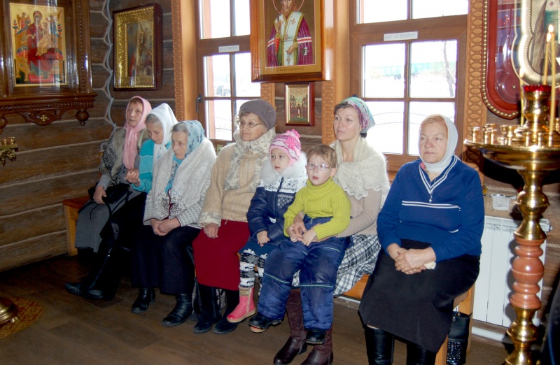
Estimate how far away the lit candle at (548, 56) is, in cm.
196.2
